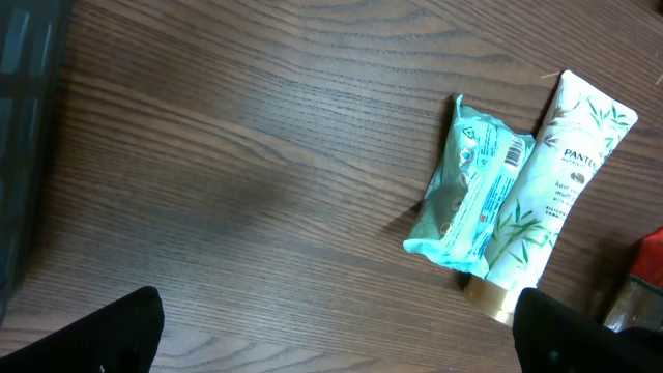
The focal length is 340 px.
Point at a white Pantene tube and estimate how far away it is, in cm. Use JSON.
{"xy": [587, 122], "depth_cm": 27.5}
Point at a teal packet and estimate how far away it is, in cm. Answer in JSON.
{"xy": [487, 151], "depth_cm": 24.6}
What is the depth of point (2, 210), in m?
0.176
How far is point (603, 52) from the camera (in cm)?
28.5
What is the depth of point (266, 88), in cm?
22.9
